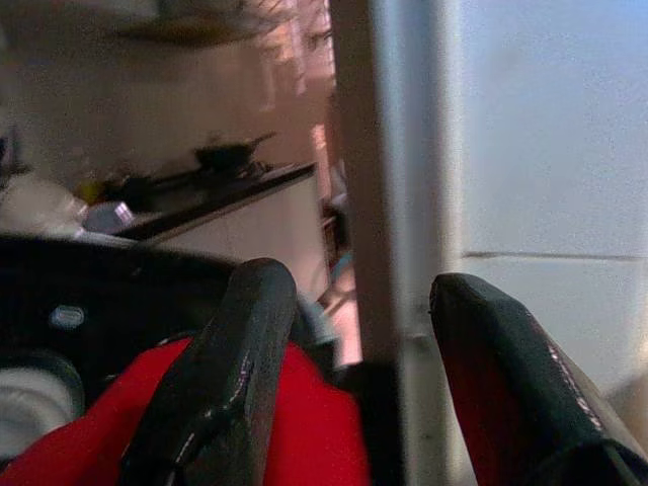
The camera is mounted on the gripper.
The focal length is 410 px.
Question: So how far away from us is point (533, 151) in this picture?
Answer: Around 0.304 m.

Question: Compute the depth difference, point (422, 274) minus point (463, 326).
Answer: I'd say 0.277 m.

Question: Between point (281, 337) and point (565, 66), which is at greater depth?
Answer: Point (565, 66) is more distant.

Question: depth of point (418, 125)
Answer: 0.316 m.

Question: Tell me how far into the scene point (248, 361) sits, measured from the camera.
Answer: Estimated at 0.064 m.

Question: So how far is point (418, 125) from point (248, 361)?
Answer: They're about 0.287 m apart.

